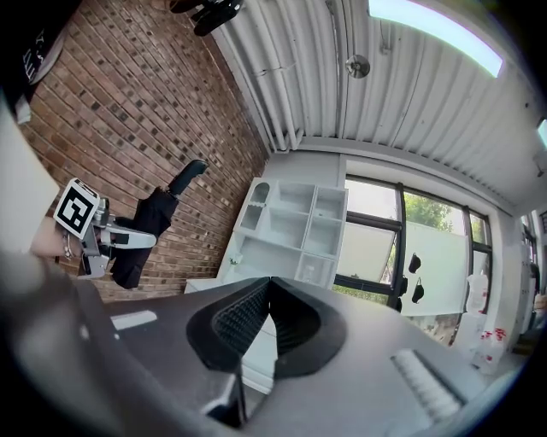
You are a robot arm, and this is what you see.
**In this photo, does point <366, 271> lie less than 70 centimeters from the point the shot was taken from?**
No

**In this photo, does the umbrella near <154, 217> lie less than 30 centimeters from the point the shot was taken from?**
Yes

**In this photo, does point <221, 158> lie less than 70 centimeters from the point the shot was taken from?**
No

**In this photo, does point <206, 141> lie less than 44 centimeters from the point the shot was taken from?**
No

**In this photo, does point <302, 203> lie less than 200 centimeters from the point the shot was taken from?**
Yes

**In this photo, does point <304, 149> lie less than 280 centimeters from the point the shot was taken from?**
Yes

